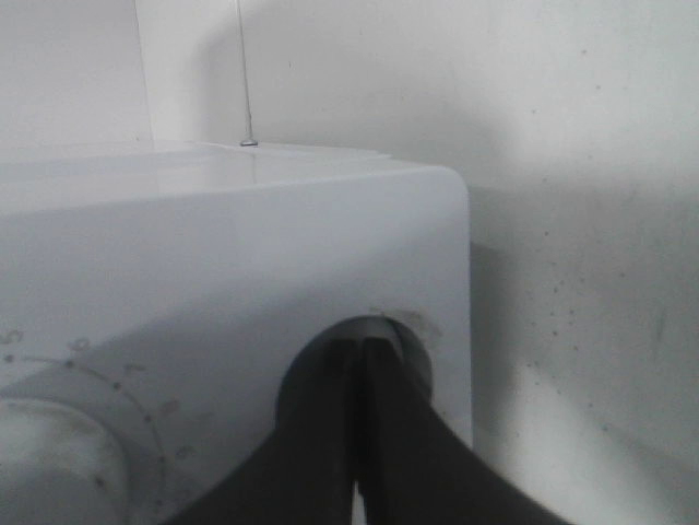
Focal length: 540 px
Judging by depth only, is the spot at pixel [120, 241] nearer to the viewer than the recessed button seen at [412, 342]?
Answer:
yes
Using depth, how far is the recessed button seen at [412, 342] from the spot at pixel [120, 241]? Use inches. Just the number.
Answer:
2.4
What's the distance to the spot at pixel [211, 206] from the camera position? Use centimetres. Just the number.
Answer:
9.5
